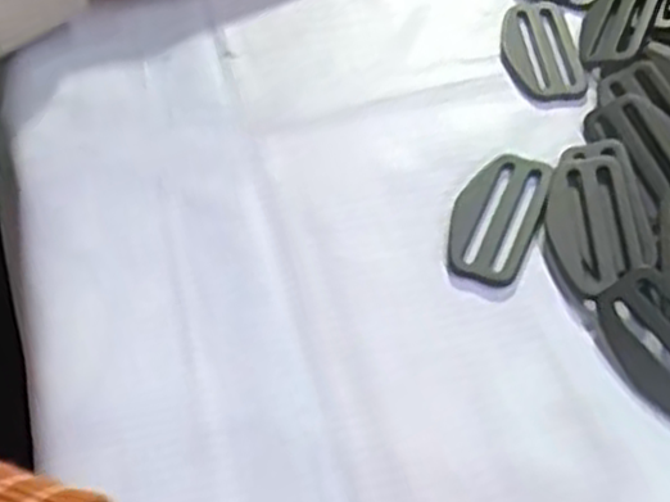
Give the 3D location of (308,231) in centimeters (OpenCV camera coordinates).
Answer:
(-1.0, -0.7, 33.5)

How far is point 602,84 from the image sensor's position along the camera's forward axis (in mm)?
380

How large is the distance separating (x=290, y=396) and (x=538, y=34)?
0.21m

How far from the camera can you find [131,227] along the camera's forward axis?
0.34 m

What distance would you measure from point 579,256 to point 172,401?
5.71 inches

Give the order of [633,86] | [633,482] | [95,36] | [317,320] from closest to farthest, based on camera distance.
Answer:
[633,482] → [317,320] → [633,86] → [95,36]

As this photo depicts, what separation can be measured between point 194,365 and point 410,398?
0.07m

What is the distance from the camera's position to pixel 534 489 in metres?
0.27

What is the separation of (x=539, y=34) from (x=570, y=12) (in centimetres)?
2.0

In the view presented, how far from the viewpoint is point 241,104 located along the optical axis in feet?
1.24

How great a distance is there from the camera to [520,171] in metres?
0.35

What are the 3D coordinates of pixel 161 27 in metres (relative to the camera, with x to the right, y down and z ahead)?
(-0.079, -0.102, 0.421)

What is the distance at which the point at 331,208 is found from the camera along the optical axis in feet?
1.12

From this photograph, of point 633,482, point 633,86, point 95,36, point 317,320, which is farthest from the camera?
point 95,36

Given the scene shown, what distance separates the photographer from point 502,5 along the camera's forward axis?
42.5 centimetres

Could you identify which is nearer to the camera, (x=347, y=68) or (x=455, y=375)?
(x=455, y=375)

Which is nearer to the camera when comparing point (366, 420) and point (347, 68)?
point (366, 420)

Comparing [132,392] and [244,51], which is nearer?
[132,392]

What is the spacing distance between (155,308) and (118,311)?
0.01 meters

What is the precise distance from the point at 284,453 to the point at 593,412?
95 mm

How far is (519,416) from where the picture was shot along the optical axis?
290 millimetres

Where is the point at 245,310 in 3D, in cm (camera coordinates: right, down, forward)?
(-3.0, 2.0, 31.2)

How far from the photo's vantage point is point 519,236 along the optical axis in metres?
0.33
